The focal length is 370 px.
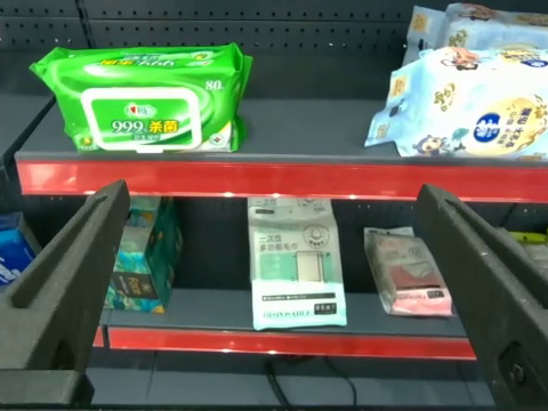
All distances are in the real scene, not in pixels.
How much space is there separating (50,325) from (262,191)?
0.349 metres

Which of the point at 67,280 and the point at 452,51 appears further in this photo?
the point at 452,51

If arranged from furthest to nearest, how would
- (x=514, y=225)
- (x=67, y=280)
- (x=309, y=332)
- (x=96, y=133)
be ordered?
(x=514, y=225) → (x=309, y=332) → (x=96, y=133) → (x=67, y=280)

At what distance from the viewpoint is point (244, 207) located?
0.838 meters

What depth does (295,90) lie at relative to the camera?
21.46 inches

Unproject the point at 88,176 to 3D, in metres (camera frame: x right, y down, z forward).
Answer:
(-0.207, -0.033, 0.407)

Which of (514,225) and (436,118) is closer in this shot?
(436,118)

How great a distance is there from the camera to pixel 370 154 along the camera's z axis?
43.3cm

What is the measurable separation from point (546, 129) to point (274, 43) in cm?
39.3

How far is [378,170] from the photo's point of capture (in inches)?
16.77

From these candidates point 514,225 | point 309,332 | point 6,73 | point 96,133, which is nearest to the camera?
point 96,133

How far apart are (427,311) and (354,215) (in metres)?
0.243

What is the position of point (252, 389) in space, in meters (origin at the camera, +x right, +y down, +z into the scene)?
(-0.056, 0.474, 0.962)

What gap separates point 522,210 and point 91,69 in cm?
91.4

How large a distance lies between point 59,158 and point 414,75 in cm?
38.1

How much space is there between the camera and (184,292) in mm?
728

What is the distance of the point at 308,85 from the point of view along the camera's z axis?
559mm

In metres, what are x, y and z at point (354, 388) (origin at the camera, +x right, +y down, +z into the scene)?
(0.207, 0.476, 0.991)

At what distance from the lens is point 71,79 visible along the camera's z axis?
34.0 cm

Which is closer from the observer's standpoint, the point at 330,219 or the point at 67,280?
the point at 67,280

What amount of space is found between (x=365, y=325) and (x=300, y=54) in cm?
49.8

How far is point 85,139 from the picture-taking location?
1.262 ft

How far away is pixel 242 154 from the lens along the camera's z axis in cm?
41.9
